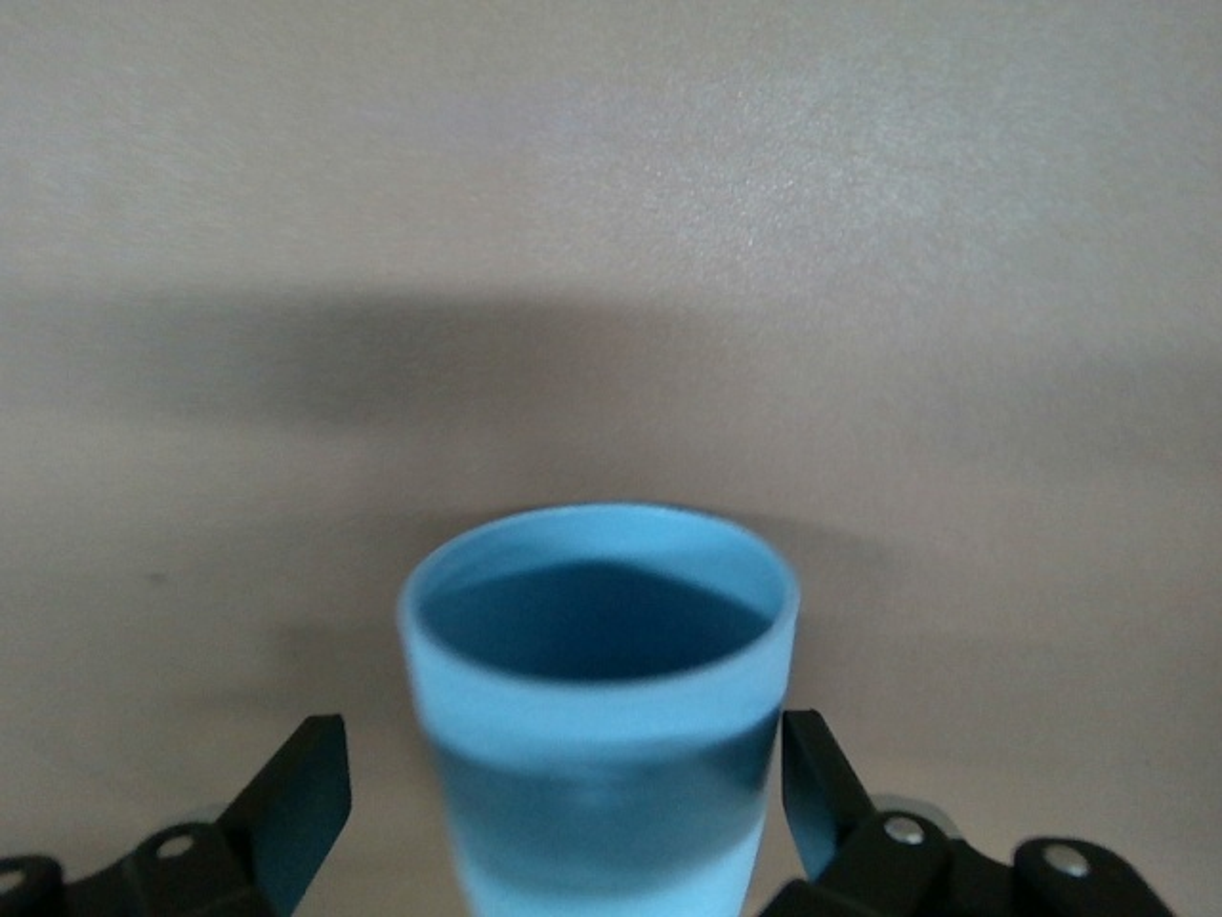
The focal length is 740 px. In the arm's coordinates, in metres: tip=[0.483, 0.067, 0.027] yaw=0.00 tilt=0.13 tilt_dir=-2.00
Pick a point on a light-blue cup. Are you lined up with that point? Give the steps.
Light-blue cup: at (600, 648)
Where the gripper would land: (567, 730)
Offset right in the image ~ 0.006 m
Offset up in the image ~ 0.007 m
Image right, in the arm's axes = (cos(yaw), sin(yaw)) = (cos(0.00), sin(0.00)) = (1.000, 0.000)
Image up, in the arm's axes = (-sin(yaw), cos(yaw)) = (0.000, 1.000)
Move = offset right * image right + offset up * image up = 0.006 * (1.000, 0.000) + 0.007 * (0.000, 1.000) = (0.006, 0.007) m
Goal = tip + move = (0.483, 0.067) + (0.006, 0.007) = (0.489, 0.074) m
Distance to move = sqrt(0.006**2 + 0.007**2) = 0.009 m
Lined up (within 0.02 m)? 0.009 < 0.02, so yes
